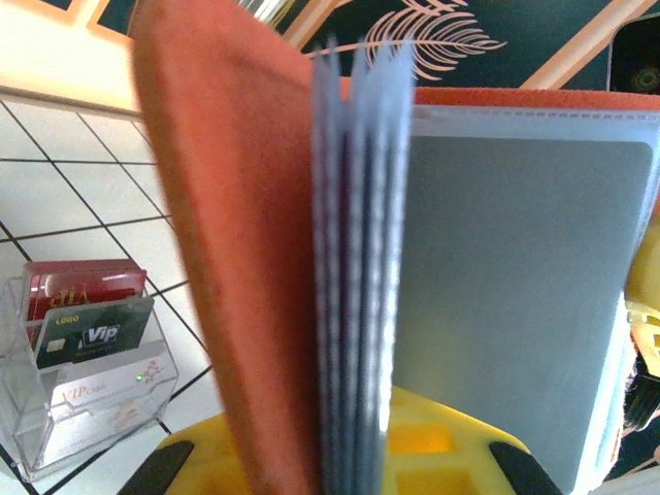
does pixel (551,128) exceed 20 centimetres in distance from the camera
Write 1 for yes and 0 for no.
0

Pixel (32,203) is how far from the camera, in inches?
16.0 inches

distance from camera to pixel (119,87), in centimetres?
63.7 centimetres

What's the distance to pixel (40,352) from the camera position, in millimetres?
274 millimetres

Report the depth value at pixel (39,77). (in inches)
20.7 inches

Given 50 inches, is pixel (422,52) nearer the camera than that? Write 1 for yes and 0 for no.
1

